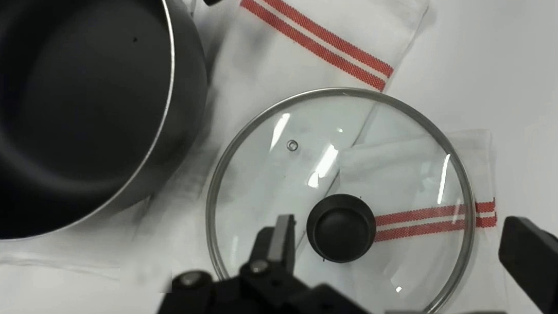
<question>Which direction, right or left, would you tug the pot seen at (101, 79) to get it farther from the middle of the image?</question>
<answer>left</answer>
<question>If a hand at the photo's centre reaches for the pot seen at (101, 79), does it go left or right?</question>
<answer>left</answer>
